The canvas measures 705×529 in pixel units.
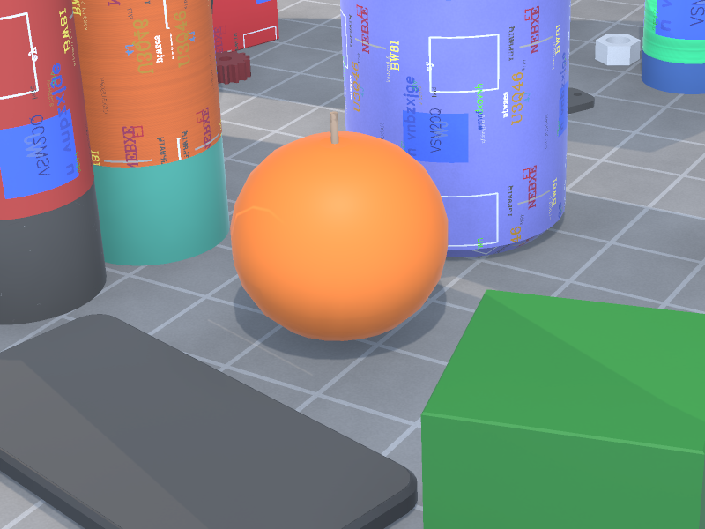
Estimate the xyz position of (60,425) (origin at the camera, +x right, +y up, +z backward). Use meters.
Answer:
(-0.087, -0.048, -0.440)

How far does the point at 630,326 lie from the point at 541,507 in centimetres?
5.7

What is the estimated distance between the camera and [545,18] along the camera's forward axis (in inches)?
20.27

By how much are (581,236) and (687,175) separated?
7.5cm

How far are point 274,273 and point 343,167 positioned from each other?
1.57 inches

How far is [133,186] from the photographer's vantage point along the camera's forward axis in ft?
1.768

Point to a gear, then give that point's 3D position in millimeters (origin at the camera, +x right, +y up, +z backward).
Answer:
(233, 67), at (-59, 98, -732)

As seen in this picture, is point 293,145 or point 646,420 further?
point 293,145

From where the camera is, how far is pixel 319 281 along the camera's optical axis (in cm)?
45.9

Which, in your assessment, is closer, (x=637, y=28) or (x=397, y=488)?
(x=397, y=488)

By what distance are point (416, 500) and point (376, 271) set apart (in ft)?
0.269

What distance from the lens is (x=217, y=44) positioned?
770mm

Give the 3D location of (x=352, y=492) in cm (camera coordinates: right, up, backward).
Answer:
(0.0, -6.2, -40.3)

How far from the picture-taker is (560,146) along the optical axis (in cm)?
54.7

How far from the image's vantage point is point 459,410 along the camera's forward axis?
0.335m

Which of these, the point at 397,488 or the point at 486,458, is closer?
the point at 486,458

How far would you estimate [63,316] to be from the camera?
52.0 cm

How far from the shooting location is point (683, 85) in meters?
0.694
